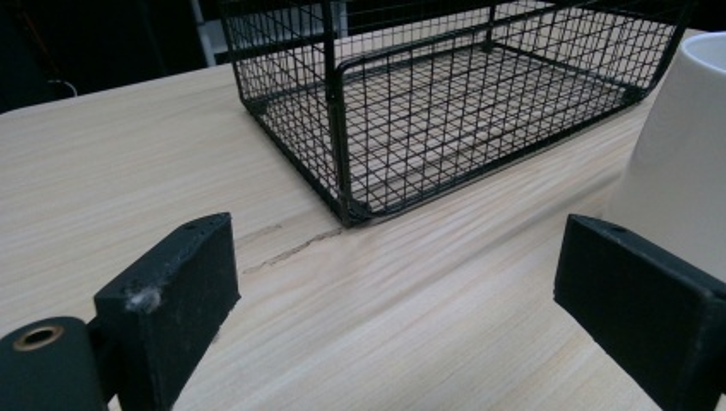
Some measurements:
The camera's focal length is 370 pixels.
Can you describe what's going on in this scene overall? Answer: Two dark gripper jaws reach in from the bottom corners over a pale wood-grain surface. A black wire container stands ahead of them, and a smooth white object is at the right edge. The background is mostly dark.
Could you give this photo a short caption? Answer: Gripper over a wooden tabletop
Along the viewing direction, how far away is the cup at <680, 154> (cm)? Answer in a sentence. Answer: The camera is 14.8 centimetres from the cup at <680, 154>.
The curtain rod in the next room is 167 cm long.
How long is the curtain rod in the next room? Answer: 167 cm
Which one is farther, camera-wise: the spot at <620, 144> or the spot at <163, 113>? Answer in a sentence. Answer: The farther one is the spot at <163, 113>.
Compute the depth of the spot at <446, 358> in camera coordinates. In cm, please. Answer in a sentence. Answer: It's about 15.6 centimetres away.
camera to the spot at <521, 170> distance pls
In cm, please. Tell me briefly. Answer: Depth: 26.3 centimetres.
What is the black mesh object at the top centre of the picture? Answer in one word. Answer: Basket
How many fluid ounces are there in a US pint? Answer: There are 16 US fluid ounces in a US pint.
